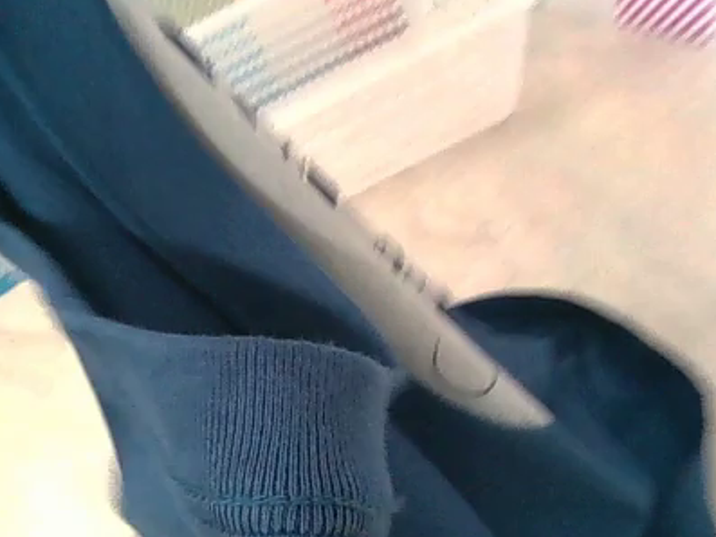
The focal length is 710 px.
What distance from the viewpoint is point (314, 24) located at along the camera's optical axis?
695 mm

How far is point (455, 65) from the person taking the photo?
0.496 m

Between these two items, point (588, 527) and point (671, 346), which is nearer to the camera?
point (588, 527)

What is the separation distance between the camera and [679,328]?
1.271ft

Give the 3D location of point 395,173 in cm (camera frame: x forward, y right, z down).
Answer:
(57.1, 2.9, -7.4)

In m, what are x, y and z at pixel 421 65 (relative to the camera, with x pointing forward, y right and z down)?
(0.479, 0.040, -0.132)

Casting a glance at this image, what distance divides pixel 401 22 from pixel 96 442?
489 millimetres

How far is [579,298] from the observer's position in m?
0.423

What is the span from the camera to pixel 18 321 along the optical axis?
60.5 centimetres

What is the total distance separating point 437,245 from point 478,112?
0.119 m

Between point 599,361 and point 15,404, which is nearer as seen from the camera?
point 599,361

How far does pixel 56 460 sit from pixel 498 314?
31.0 centimetres

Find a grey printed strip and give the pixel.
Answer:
[321,222]

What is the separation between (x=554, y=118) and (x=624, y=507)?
0.346m

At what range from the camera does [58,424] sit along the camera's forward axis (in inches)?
19.30

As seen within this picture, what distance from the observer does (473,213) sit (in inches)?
20.02

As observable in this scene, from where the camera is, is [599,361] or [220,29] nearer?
[599,361]

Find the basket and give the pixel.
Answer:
(358,62)

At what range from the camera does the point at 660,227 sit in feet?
1.456
